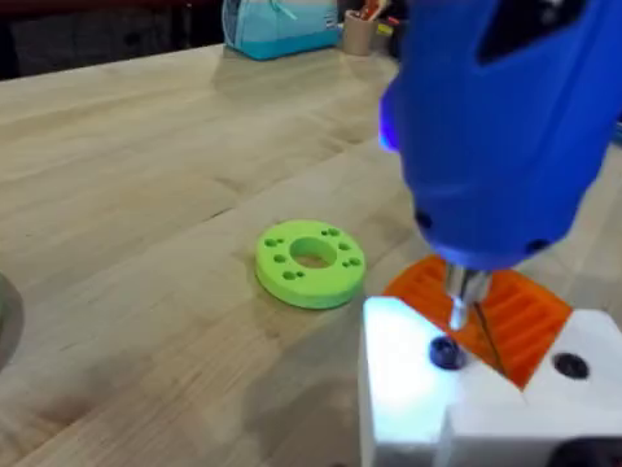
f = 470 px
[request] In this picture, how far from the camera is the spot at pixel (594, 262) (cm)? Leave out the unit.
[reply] 45.5
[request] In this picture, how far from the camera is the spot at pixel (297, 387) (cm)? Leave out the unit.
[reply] 30.1
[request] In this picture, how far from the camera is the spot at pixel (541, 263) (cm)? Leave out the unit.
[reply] 43.9
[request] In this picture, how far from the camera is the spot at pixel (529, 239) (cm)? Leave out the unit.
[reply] 9.8
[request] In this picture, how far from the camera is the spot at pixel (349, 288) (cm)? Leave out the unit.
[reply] 34.7
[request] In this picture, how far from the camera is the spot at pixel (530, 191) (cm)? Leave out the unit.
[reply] 9.1
